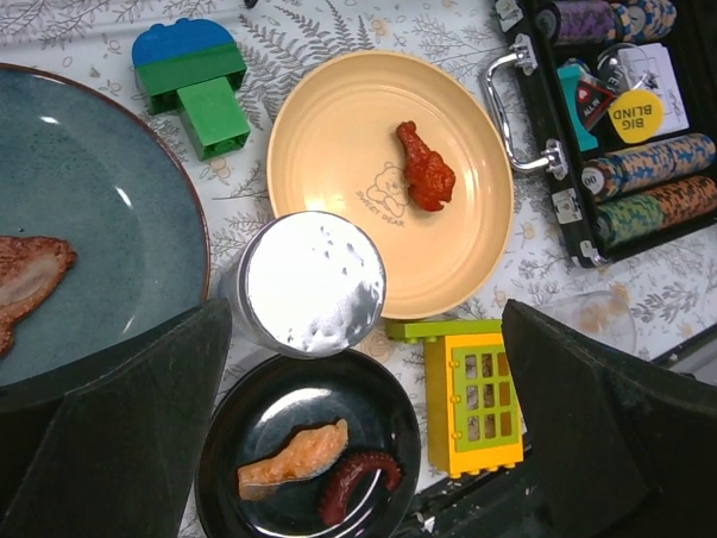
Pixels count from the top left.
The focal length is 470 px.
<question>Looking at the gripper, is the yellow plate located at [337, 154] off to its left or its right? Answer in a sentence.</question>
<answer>I'm going with left.</answer>
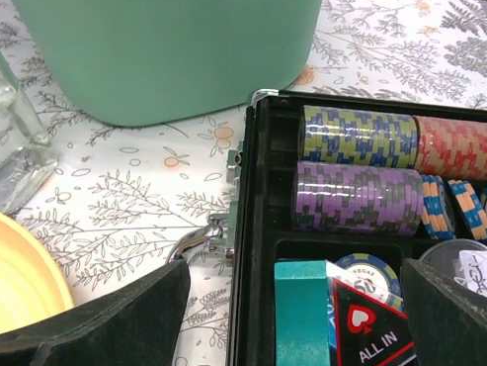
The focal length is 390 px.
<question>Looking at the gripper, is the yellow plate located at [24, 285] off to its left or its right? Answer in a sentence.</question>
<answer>I'm going with left.</answer>
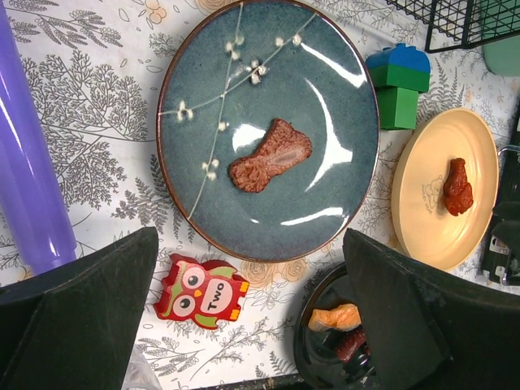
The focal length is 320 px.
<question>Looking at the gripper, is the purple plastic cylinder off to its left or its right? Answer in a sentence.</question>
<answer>I'm going with left.</answer>
